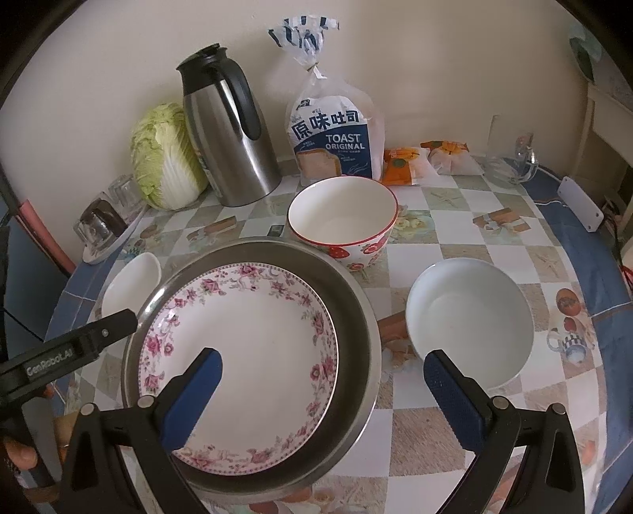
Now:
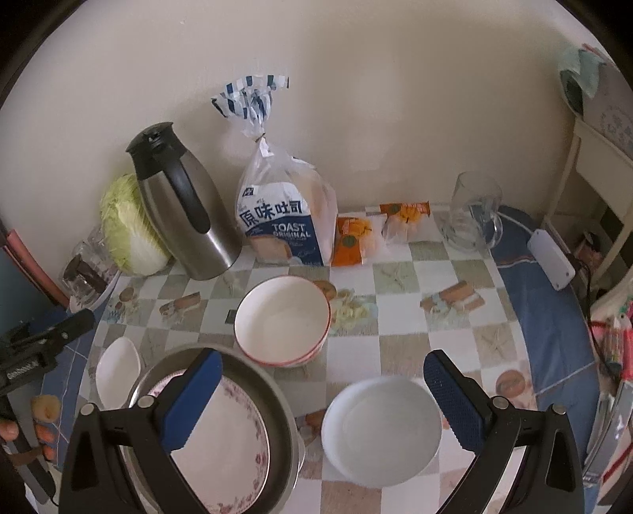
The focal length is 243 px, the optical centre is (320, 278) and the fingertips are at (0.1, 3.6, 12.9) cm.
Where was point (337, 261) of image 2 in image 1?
[387, 181]
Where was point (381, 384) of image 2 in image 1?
[461, 271]
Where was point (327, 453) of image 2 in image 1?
[415, 349]
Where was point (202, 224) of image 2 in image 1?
[253, 128]
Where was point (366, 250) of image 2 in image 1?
[416, 171]
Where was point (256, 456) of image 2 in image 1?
[313, 369]
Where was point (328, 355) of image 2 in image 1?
[390, 262]
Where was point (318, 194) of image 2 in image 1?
[371, 111]
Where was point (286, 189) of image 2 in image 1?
[343, 101]
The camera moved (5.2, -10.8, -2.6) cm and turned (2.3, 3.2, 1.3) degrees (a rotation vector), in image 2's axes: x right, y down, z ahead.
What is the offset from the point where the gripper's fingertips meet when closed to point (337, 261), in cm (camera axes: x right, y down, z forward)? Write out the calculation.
Same point in image 1: (387, 181)
Lens distortion: too large to triangulate
Depth ~ 37.0 cm
Right of the camera = (x - centre x) * depth / focal length = (337 - 320) * 37.0 / 243 = 2.6 cm
Down from the camera = (y - centre y) * depth / focal length = (261 - 278) * 37.0 / 243 = -2.6 cm
From the fingertips = (right, down, depth) - fingertips = (2.6, -2.6, 37.0) - (0.1, 3.6, 12.9) = (2.5, -6.2, 24.1) cm
Between the fingers? no
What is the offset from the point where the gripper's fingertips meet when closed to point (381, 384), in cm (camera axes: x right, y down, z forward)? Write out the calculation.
Same point in image 1: (461, 271)
Lens distortion: too large to triangulate
Depth ~ 22.0 cm
Right of the camera ~ 6.0 cm
Down from the camera ~ 10.6 cm
From the fingertips = (right, down, depth) - fingertips = (6.0, 10.6, 22.0) - (0.1, 3.6, 12.9) = (5.9, 7.0, 9.1) cm
Between the fingers? no
